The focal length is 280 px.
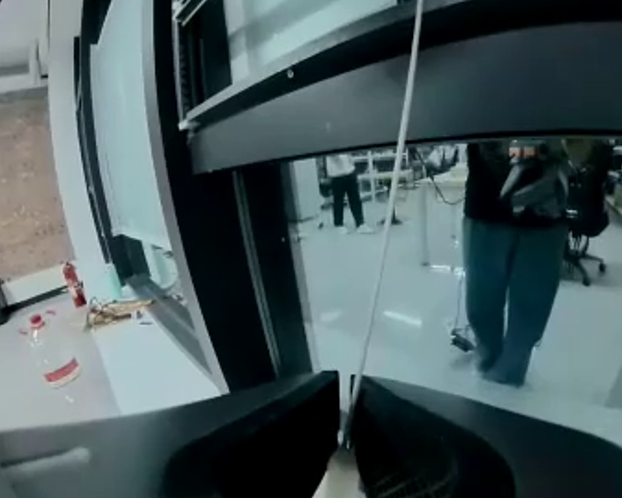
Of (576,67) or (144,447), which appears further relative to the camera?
(576,67)

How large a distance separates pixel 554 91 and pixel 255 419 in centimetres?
23.1

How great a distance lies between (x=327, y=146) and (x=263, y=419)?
0.247 m

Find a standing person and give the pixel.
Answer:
[514,259]

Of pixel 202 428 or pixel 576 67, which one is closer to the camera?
pixel 202 428

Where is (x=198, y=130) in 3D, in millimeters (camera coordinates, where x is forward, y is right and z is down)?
(446, -197, -202)

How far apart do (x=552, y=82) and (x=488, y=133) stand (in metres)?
0.057

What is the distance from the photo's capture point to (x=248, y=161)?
365 millimetres

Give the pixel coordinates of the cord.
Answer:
[412,72]

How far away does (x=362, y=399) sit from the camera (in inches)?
3.73

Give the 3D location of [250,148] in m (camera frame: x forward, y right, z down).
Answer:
(0.355, -0.082, -0.132)

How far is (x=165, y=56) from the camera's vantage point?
44.2 centimetres

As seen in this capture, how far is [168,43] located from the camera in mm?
438

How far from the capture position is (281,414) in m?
0.078

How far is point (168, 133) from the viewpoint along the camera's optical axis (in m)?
0.477

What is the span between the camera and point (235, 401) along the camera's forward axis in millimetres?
80

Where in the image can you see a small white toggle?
[336,495]

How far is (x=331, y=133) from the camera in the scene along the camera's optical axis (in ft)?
0.844

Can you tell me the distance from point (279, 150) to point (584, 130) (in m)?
0.290
